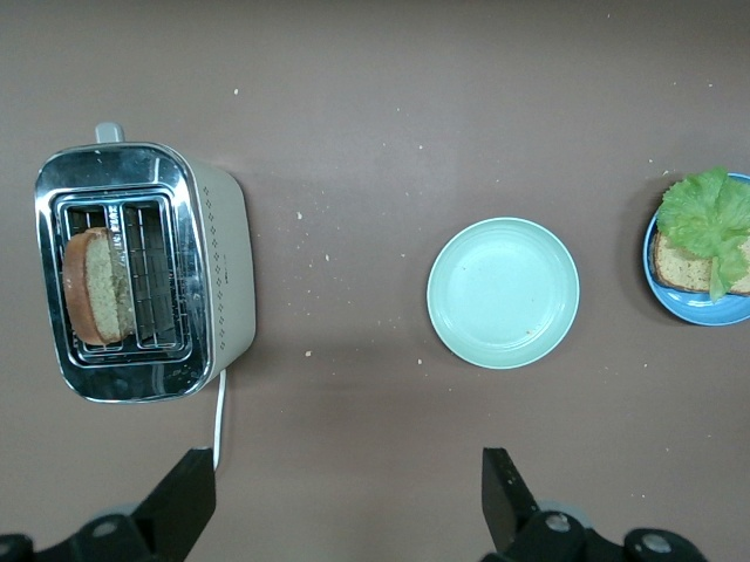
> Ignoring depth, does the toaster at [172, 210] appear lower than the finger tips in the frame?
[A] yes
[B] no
[B]
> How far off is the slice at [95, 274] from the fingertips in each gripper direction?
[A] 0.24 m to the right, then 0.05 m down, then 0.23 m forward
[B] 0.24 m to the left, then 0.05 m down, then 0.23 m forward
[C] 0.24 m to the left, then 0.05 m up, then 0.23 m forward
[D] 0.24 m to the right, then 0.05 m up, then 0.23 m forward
[C]
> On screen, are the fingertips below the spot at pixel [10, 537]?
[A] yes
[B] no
[B]
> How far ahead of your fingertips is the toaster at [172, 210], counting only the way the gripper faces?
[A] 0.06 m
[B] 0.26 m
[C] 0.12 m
[B]
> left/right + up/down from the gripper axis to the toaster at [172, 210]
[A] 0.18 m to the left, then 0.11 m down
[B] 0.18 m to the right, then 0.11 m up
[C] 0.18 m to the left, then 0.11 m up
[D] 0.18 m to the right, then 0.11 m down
[C]
